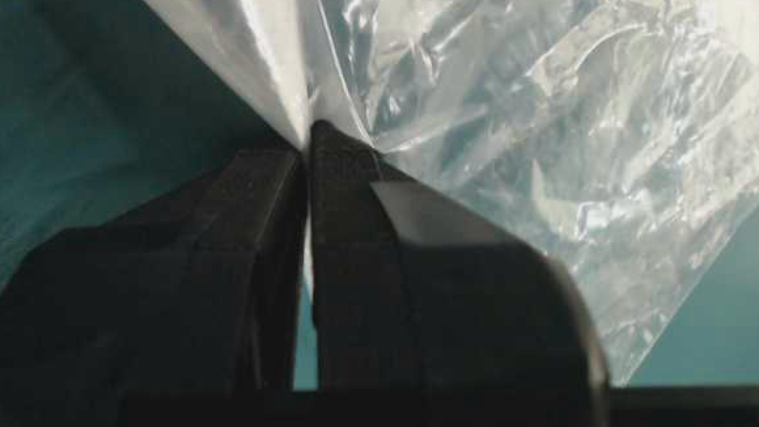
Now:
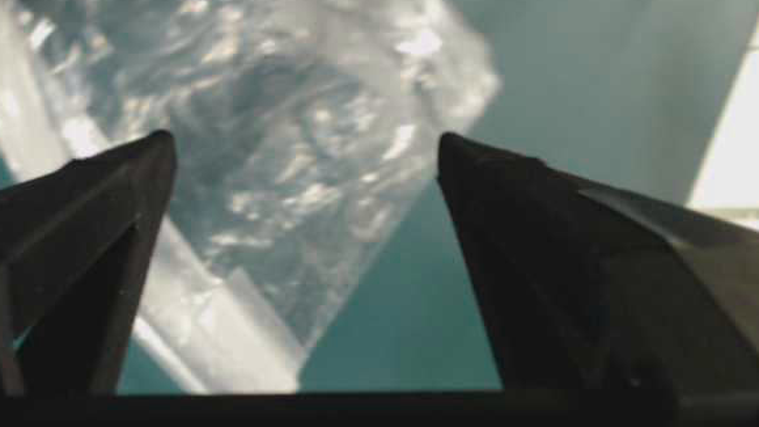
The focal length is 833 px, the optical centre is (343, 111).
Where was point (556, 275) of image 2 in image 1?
on the gripper
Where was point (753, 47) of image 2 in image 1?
out of view
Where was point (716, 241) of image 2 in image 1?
on the gripper
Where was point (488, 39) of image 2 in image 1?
out of view
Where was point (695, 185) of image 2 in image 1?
out of view
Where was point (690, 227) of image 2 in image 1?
on the gripper
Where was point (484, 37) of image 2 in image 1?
out of view
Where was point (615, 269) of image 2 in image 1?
on the gripper
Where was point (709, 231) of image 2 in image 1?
on the gripper
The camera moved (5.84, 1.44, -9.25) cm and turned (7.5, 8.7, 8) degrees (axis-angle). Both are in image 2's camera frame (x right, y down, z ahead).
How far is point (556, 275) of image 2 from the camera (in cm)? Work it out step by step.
Same point in image 1: it moves with the camera, so can't triangulate
Estimated depth: about 9.9 cm
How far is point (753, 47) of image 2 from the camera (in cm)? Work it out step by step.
Same point in image 1: out of view, so can't triangulate
Estimated depth: about 64.6 cm
